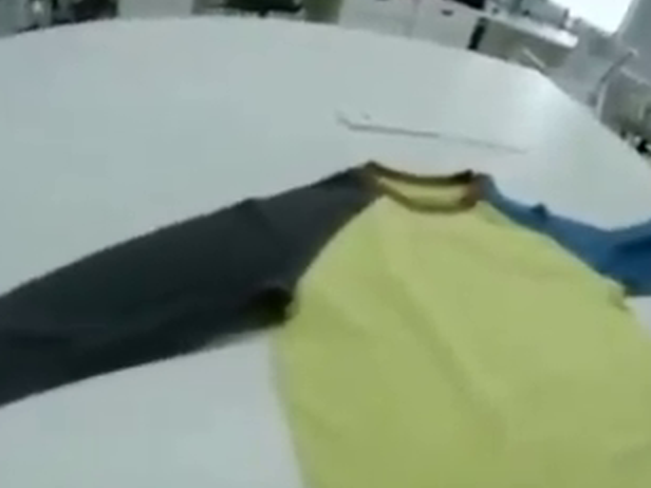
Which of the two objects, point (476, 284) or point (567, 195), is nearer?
point (476, 284)

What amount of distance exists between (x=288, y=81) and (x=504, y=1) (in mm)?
3407

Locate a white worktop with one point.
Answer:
(49,165)

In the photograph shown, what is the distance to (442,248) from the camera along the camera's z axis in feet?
1.33

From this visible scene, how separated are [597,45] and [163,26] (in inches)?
91.58

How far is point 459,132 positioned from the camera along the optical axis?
0.64 meters

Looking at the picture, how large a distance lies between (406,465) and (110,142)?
1.486ft

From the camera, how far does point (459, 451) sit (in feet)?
0.81

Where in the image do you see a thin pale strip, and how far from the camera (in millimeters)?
(430,134), 614 millimeters

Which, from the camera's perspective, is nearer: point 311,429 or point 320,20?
point 311,429

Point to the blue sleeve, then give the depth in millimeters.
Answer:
(641,239), 457 millimeters

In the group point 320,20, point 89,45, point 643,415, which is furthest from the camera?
point 320,20

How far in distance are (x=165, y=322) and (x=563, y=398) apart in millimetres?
297

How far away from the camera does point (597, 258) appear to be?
445mm

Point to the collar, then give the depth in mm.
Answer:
(425,186), 484 mm

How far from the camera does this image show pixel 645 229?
1.521 feet

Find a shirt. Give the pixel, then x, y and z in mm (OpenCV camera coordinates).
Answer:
[472, 398], at (99, 105, 281)

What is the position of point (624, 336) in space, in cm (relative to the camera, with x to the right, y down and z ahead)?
(28.7, 8.3, 35.7)

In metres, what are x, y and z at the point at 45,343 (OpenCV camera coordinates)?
(-0.199, 0.056, 0.263)

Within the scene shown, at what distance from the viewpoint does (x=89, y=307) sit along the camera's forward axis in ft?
0.96

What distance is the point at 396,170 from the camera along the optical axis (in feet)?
1.66

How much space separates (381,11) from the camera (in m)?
2.24
